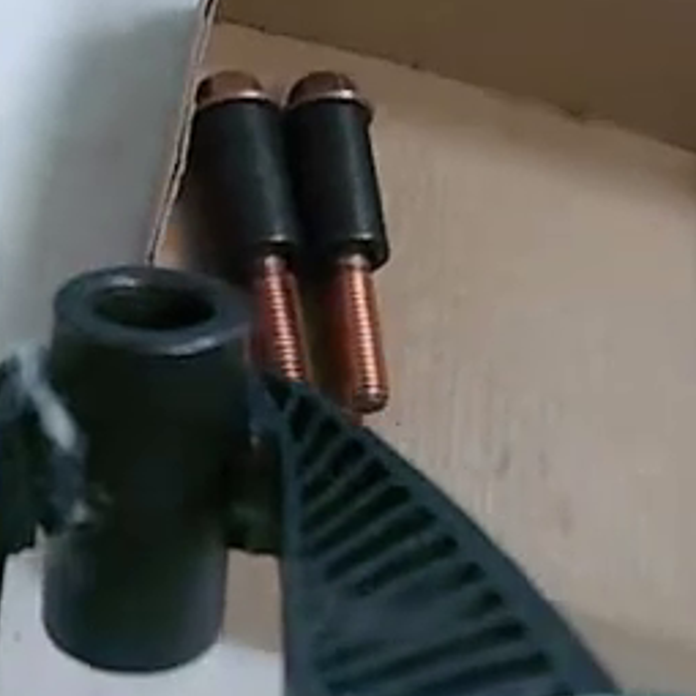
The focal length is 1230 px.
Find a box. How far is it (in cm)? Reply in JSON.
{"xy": [590, 31], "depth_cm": 29.4}
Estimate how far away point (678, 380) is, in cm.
27.7
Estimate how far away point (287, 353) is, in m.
0.248
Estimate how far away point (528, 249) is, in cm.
29.0
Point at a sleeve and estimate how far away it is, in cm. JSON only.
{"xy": [137, 470], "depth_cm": 11.9}
